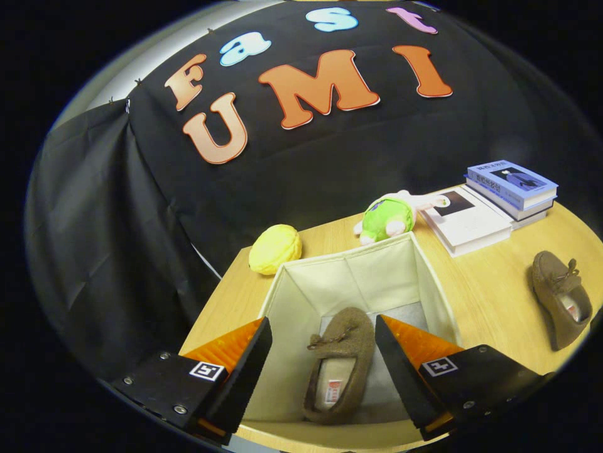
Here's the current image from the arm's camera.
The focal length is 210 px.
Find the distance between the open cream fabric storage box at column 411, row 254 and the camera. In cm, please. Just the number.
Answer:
23.6
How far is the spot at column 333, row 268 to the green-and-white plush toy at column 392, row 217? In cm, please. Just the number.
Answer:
21.3
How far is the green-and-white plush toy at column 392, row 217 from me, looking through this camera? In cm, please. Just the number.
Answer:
40.3
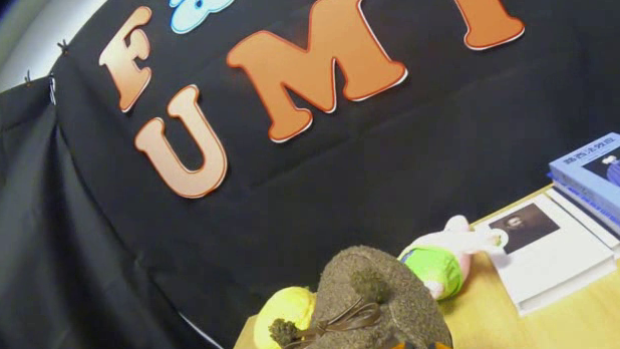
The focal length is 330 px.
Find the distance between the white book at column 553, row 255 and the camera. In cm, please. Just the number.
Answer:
36.7
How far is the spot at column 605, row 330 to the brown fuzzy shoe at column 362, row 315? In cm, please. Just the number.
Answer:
34.0
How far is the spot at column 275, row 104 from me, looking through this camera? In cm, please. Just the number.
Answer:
76.8
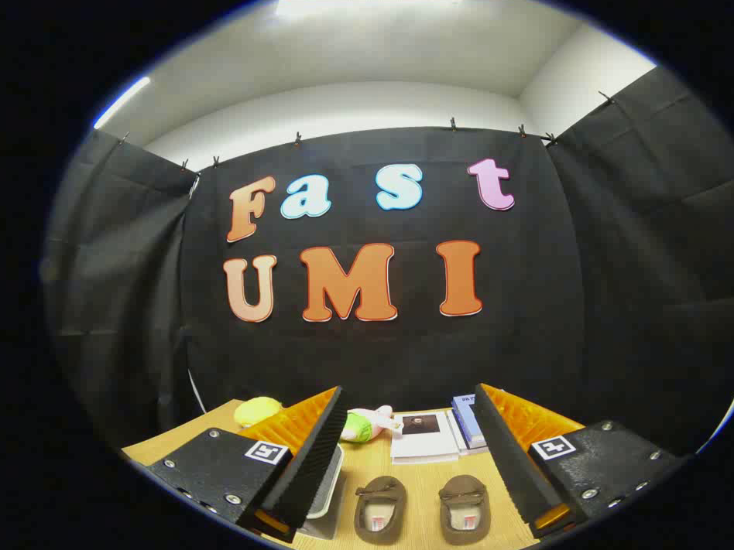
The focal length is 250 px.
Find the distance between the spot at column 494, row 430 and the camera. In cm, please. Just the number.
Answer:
8.5
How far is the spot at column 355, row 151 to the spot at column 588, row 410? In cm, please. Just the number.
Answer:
164.3
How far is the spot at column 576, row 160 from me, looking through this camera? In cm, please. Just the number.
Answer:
76.8
